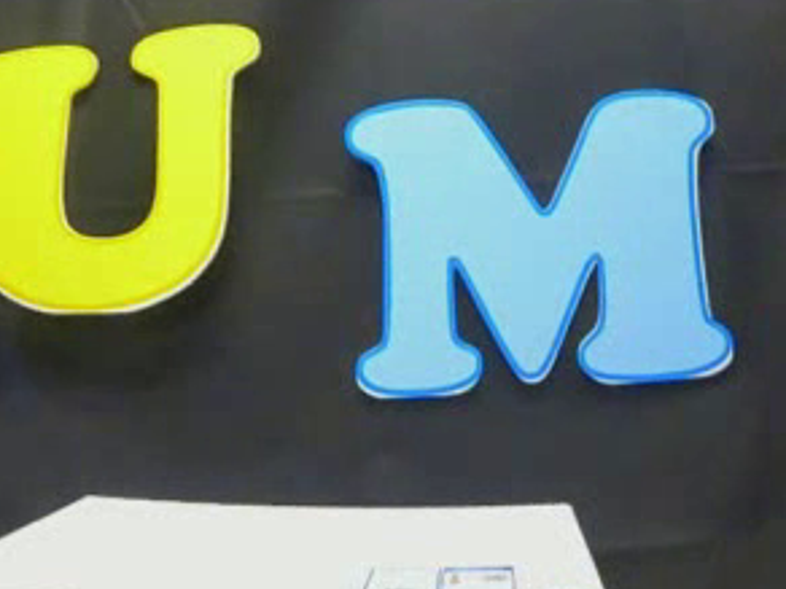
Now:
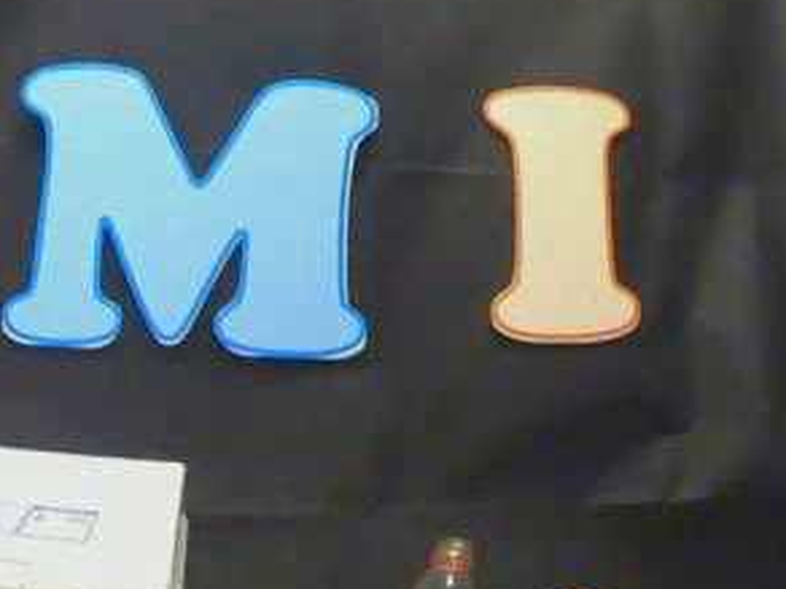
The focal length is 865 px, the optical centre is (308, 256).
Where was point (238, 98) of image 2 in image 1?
[569, 117]
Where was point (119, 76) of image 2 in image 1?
[444, 110]
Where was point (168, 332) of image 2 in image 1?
[531, 369]
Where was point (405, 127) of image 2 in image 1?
[739, 127]
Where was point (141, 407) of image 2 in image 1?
[513, 449]
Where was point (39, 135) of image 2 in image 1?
[371, 181]
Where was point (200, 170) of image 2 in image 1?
[543, 197]
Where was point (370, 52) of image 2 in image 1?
[690, 53]
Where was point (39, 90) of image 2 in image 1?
[363, 134]
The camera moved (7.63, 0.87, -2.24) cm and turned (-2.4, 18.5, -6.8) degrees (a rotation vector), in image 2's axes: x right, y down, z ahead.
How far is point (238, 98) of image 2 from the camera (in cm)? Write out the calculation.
In image 1: (569, 117)
Lens distortion: too large to triangulate
Depth by eye: about 82.2 cm
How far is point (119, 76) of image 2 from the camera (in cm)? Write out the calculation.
In image 1: (444, 110)
Lens distortion: too large to triangulate
Depth by eye: about 80.6 cm
